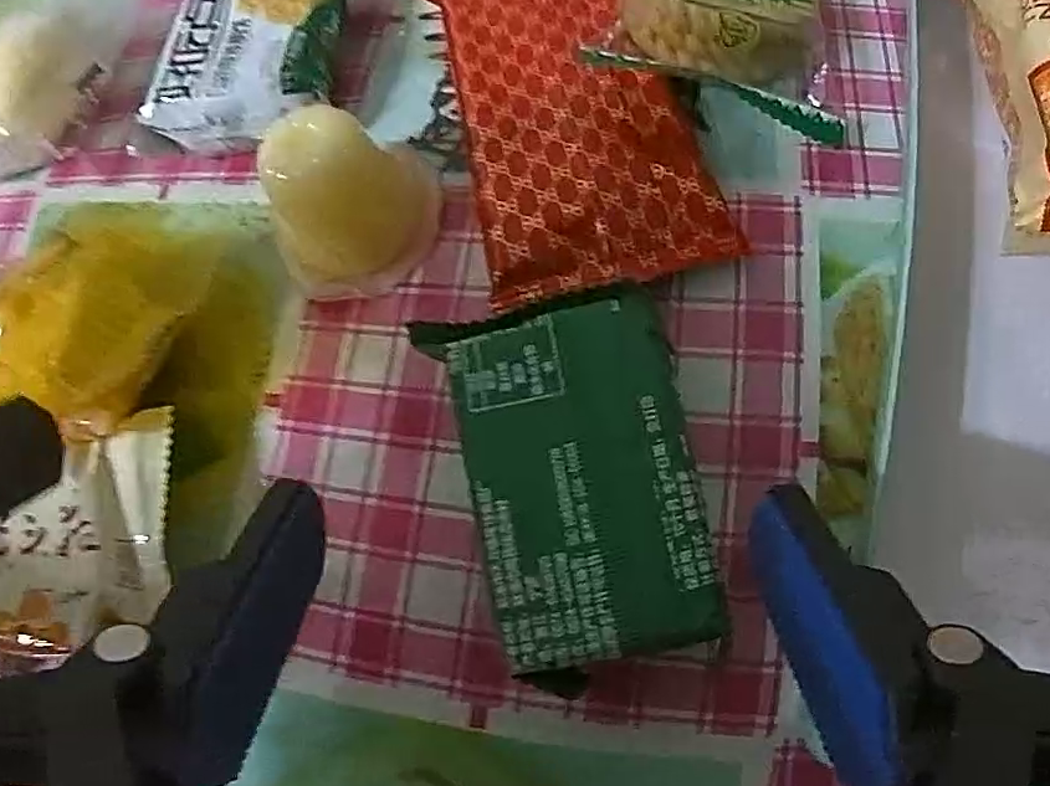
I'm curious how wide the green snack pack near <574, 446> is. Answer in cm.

The green snack pack near <574, 446> has a width of 4.1cm.

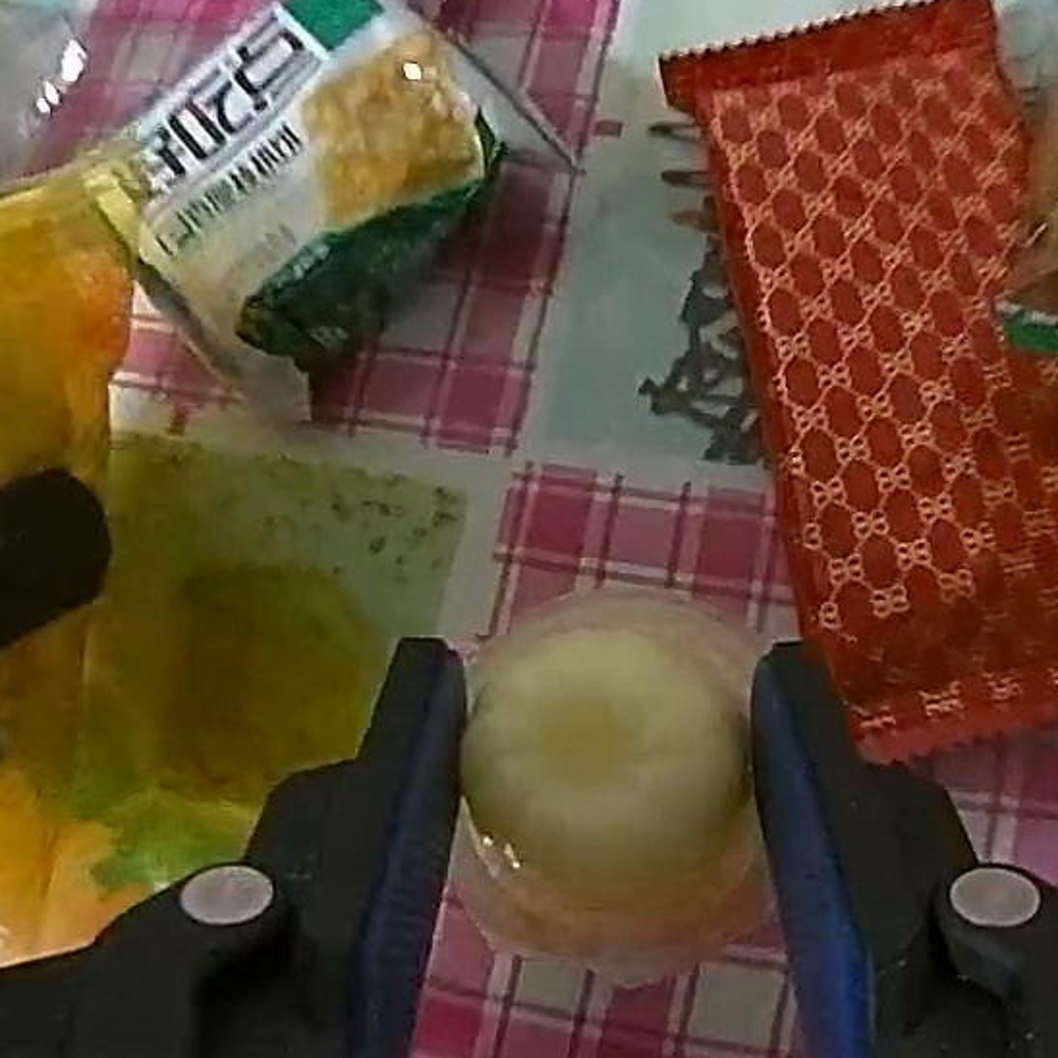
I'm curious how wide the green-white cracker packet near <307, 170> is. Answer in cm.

The green-white cracker packet near <307, 170> has a width of 6.3cm.

